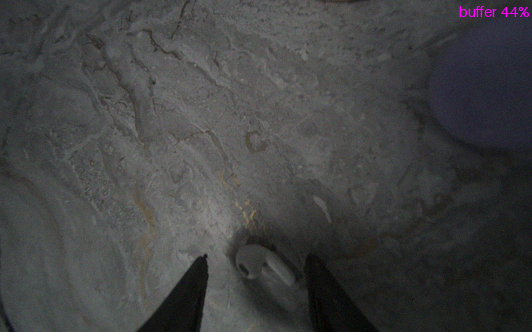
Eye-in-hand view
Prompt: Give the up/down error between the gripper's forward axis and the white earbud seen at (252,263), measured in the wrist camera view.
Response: Approximately 3 mm up.

